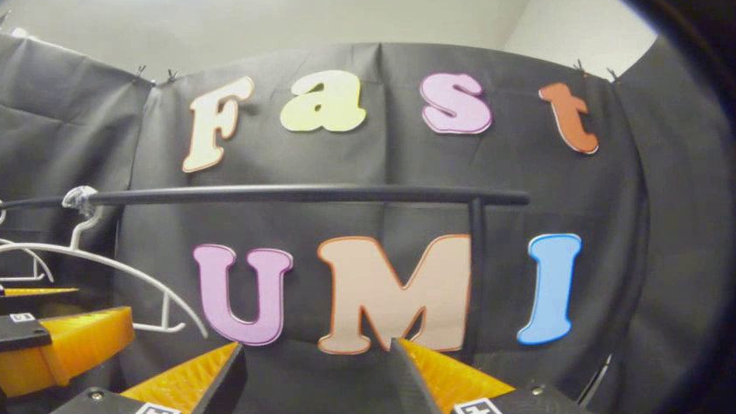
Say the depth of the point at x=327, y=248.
I'd estimate 568 mm.
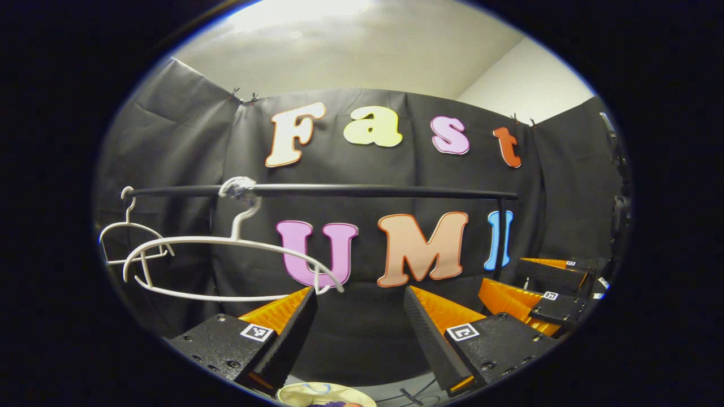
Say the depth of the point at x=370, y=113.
I'd estimate 633 mm.
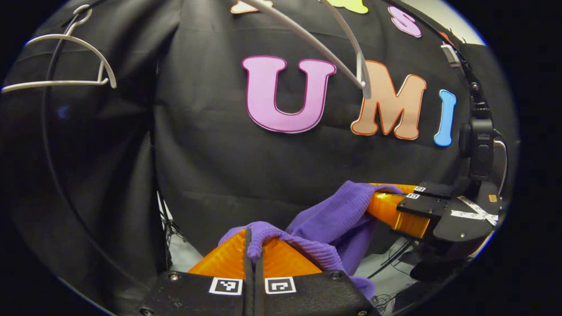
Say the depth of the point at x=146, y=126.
I'd estimate 498 mm.
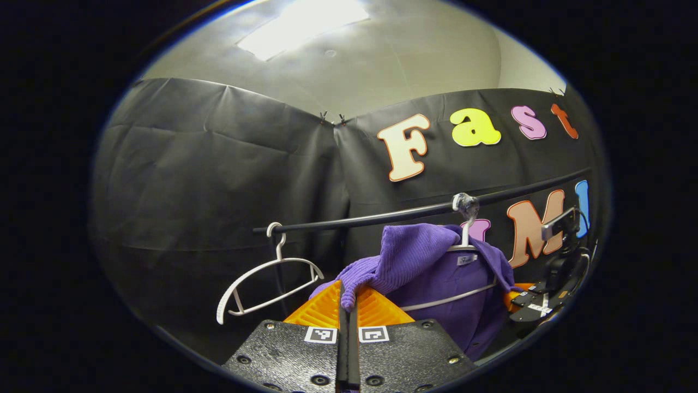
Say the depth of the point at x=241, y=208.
I'd estimate 416 mm.
